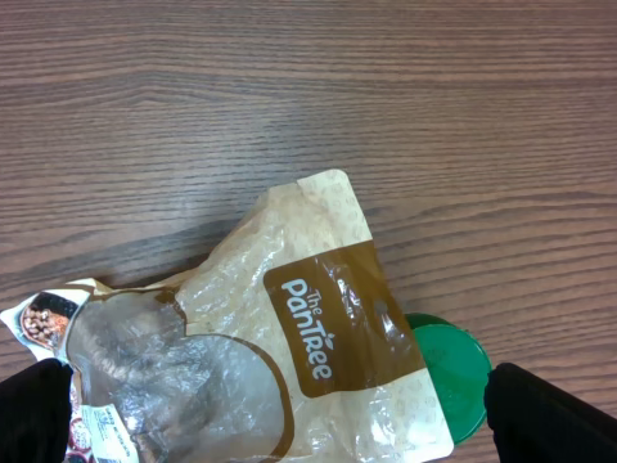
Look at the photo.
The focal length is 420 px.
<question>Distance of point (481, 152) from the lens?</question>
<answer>30.3 centimeters</answer>
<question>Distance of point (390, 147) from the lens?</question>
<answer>29.2 centimeters</answer>
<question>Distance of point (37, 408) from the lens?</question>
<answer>8.0 centimeters</answer>
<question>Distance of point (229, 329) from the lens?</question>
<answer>22.0 centimeters</answer>
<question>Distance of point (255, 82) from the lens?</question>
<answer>27.6 centimeters</answer>
